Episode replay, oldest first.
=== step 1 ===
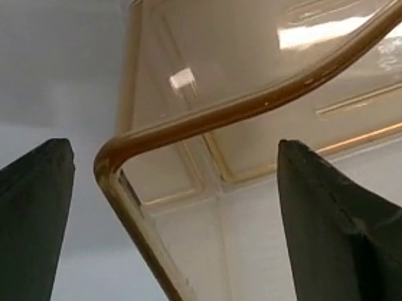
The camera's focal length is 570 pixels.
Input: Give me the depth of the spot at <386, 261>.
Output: 72 mm
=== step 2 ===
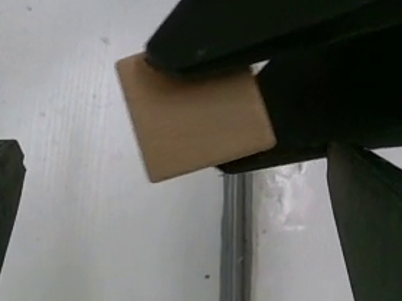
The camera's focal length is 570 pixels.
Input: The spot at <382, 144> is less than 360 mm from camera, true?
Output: yes
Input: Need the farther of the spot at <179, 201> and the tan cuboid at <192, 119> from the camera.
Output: the spot at <179, 201>
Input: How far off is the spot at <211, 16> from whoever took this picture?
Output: 118 mm
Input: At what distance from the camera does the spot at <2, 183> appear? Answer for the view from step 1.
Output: 111 mm
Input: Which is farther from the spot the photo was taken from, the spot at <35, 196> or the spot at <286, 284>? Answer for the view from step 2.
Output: the spot at <286, 284>
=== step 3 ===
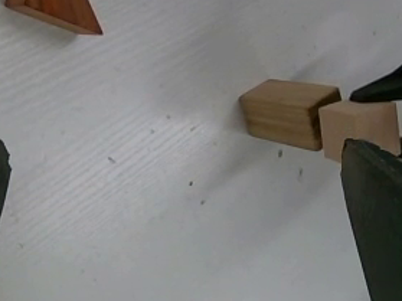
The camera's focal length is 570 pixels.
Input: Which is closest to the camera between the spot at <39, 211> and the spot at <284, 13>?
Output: the spot at <39, 211>
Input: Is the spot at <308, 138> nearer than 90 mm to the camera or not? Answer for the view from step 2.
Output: no
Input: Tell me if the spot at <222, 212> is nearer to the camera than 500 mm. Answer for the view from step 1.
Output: yes
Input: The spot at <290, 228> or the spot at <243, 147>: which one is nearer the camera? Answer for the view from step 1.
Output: the spot at <290, 228>
